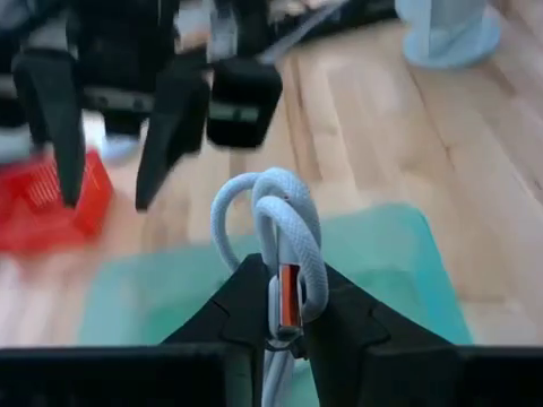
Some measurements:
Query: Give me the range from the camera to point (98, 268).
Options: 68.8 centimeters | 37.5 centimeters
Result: 37.5 centimeters
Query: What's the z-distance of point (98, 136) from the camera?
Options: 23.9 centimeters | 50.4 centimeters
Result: 50.4 centimeters
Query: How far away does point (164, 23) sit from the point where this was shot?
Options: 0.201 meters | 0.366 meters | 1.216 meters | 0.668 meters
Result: 0.201 meters
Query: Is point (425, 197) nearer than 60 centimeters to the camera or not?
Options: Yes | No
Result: Yes
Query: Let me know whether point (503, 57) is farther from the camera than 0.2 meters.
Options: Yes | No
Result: Yes
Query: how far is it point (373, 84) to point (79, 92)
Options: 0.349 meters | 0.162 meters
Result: 0.349 meters
